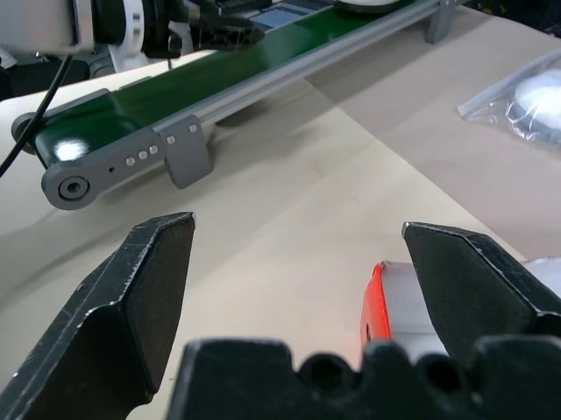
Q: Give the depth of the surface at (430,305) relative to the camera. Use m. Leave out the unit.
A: 0.090
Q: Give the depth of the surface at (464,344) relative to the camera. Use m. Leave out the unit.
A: 0.074
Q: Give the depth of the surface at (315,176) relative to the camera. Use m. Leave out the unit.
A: 0.339
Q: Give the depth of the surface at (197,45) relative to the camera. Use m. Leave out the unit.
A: 0.264
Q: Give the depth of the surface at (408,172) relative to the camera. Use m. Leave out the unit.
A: 0.340
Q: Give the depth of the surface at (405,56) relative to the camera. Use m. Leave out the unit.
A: 0.478
